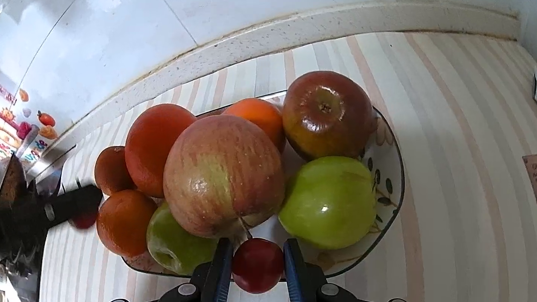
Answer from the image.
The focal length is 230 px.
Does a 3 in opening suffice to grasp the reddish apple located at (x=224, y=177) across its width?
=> Yes.
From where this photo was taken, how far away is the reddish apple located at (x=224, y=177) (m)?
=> Maybe 0.097 m.
